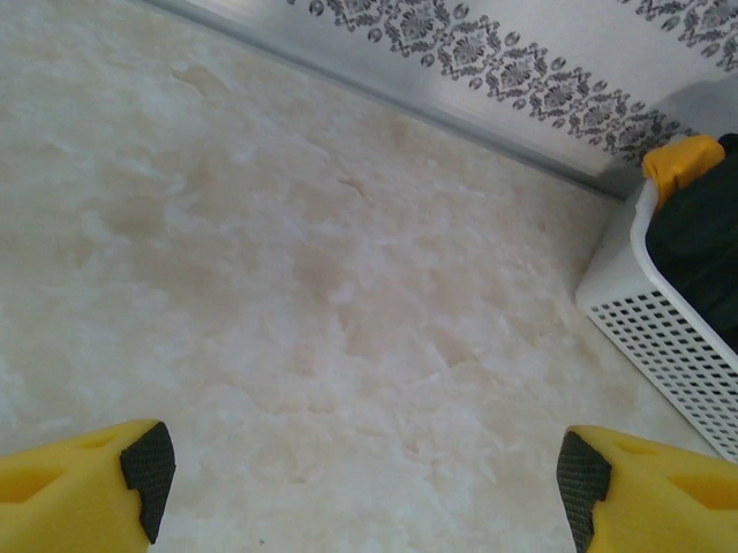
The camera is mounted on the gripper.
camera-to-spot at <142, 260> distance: 29.4 cm
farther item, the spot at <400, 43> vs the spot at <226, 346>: the spot at <400, 43>
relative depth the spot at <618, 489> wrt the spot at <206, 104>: -29.4 cm
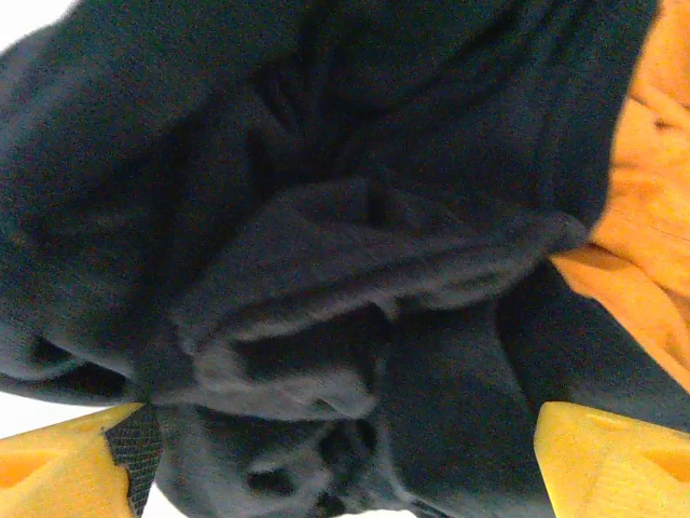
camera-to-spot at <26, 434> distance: 7.6 cm
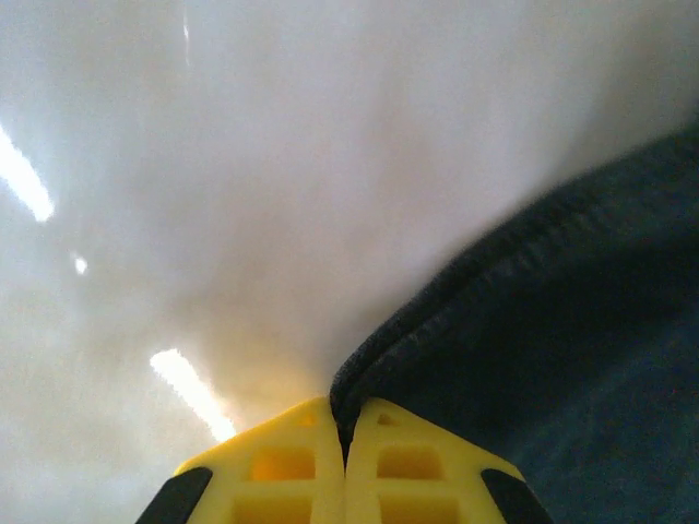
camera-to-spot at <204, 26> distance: 6.2 cm
